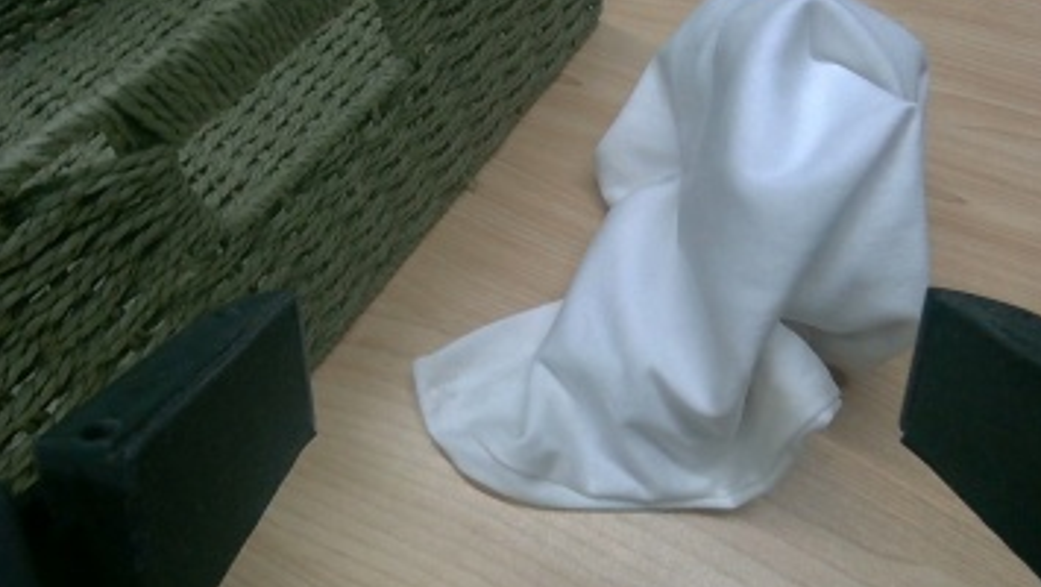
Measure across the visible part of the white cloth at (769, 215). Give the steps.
True size ≈ 19.4 cm
Endpoints: (545, 503), (910, 36)
Apparent size = √((910 − 545)² + (503 − 36)²) = 593 px
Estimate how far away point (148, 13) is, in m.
0.346
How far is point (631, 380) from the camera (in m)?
0.189
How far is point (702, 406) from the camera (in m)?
0.177
